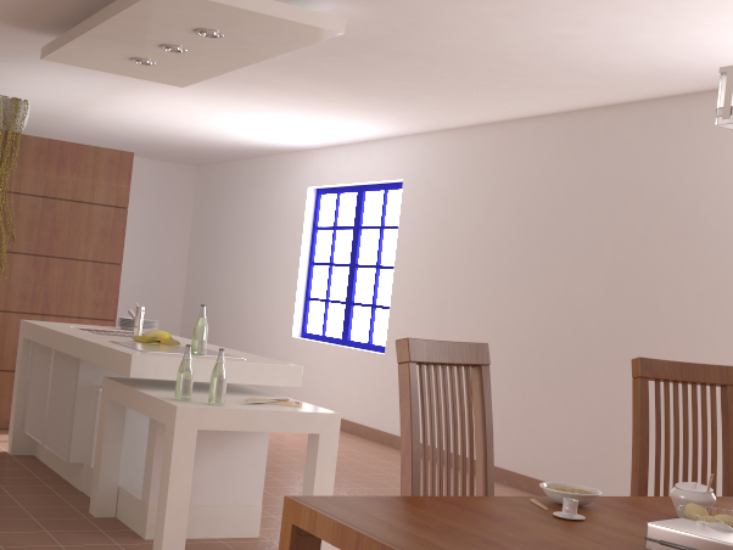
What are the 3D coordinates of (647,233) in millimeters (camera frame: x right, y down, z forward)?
(1648, -246, 6355)

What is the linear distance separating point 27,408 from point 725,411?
444 centimetres

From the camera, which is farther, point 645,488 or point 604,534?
point 645,488

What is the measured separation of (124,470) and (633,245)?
3267 mm

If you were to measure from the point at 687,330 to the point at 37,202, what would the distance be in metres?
4.31

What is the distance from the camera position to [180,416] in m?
4.21

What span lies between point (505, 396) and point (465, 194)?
5.21 ft

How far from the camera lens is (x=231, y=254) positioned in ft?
38.4

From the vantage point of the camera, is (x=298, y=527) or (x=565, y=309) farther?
(x=565, y=309)

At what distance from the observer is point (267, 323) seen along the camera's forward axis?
10.8 m

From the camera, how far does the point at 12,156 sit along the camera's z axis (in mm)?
7197

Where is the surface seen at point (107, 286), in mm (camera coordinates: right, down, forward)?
(-1823, 82, 7600)

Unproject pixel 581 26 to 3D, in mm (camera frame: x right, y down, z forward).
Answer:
(991, -1147, 5014)

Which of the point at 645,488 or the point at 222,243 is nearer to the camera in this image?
the point at 645,488

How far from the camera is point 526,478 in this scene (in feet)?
23.1

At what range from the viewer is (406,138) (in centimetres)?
882

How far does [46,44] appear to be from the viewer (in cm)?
636

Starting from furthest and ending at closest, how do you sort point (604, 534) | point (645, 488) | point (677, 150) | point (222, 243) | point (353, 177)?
point (222, 243) > point (353, 177) > point (677, 150) > point (645, 488) > point (604, 534)

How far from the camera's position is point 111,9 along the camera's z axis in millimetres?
5230

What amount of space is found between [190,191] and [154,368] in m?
8.40

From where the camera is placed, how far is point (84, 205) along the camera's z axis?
750cm

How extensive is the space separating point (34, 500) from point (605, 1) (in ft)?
11.5

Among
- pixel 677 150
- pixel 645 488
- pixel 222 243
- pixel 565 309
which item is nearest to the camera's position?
pixel 645 488
